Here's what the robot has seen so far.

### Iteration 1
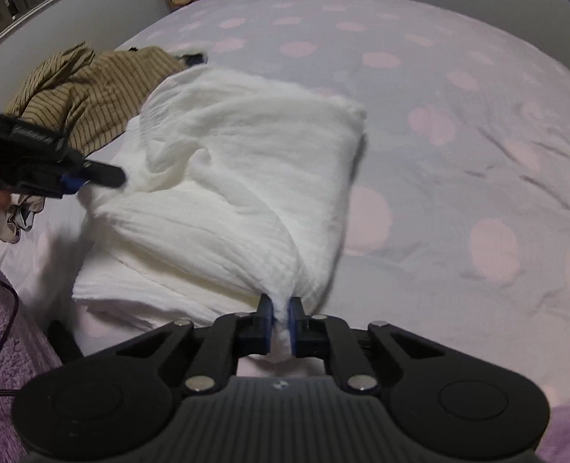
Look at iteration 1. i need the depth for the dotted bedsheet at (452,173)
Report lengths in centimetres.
25.8


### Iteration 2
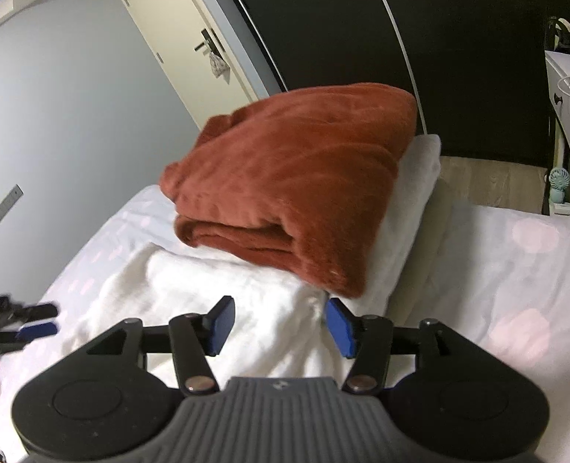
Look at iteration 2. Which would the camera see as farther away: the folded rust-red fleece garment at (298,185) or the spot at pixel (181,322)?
folded rust-red fleece garment at (298,185)

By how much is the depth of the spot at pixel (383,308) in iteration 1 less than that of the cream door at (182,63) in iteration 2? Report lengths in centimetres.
148.2

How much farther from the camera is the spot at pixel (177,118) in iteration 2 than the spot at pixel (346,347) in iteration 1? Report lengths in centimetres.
199.2

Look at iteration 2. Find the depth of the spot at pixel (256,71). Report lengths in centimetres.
141.6

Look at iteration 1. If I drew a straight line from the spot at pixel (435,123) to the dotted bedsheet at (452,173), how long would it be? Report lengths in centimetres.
9.3

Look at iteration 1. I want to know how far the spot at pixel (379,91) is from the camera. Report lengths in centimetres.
34.3

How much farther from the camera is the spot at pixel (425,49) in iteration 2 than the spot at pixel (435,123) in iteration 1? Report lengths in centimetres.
52.8

